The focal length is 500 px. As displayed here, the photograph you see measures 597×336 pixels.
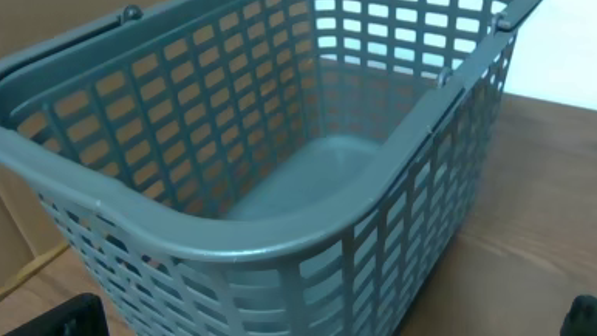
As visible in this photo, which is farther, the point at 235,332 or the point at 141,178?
the point at 141,178

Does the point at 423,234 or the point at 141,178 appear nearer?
the point at 423,234

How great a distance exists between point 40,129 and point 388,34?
1.205 ft

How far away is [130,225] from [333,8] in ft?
1.47

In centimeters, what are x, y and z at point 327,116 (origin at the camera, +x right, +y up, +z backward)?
(3.9, 6.8, -66.5)

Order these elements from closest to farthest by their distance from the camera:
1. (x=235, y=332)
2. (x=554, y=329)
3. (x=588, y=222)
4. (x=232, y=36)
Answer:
(x=235, y=332), (x=554, y=329), (x=232, y=36), (x=588, y=222)

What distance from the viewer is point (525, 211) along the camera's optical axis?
22.63 inches

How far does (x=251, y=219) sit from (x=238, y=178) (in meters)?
0.05

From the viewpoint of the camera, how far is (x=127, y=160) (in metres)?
0.45

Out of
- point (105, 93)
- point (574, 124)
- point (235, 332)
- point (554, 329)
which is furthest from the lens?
point (574, 124)

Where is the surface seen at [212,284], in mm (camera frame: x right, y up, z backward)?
(-41, -55, -247)

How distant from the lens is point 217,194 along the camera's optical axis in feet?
1.84

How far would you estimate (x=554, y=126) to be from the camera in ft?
2.31

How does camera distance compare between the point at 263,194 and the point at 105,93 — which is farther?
the point at 263,194

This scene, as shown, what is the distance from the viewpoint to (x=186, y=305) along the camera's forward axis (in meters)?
0.29

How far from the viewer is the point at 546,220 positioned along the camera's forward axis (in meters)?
0.56

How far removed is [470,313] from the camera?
0.48 meters

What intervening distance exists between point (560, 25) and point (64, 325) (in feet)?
2.53

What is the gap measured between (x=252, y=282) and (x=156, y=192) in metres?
0.27

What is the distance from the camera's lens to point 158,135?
47.7cm

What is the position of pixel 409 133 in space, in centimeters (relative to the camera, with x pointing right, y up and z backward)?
(5.3, 1.6, -23.7)

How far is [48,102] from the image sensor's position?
1.247ft

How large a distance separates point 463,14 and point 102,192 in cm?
40.7
